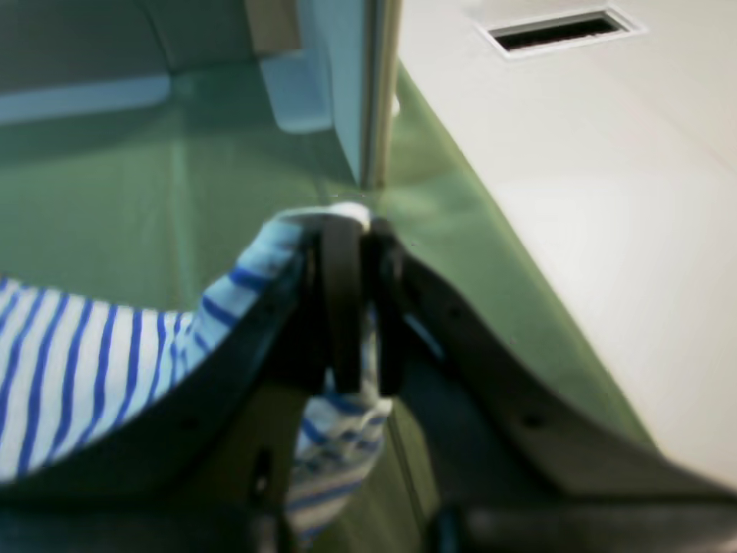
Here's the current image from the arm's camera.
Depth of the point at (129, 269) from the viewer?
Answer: About 367mm.
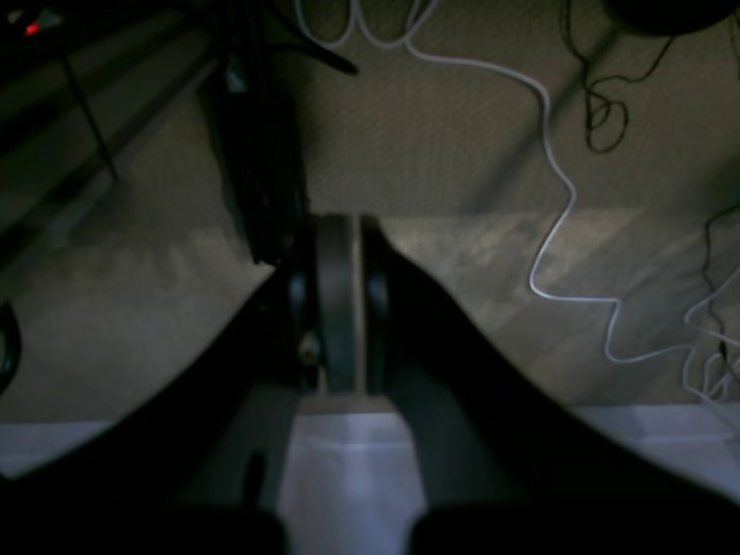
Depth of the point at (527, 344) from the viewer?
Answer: About 1021mm.
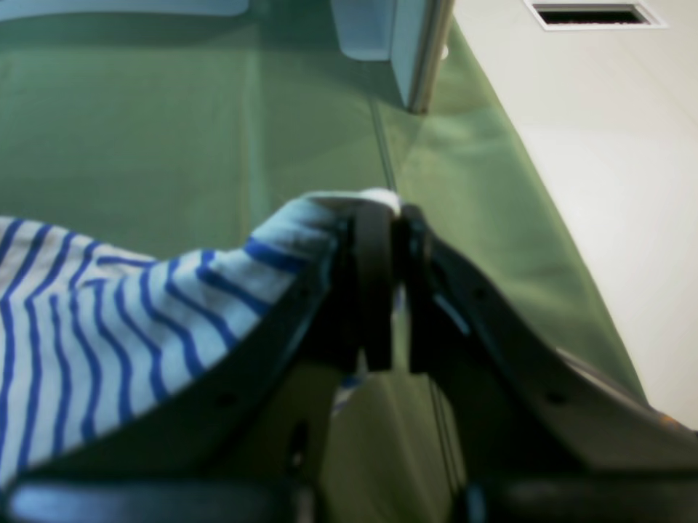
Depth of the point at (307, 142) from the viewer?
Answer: About 438mm.
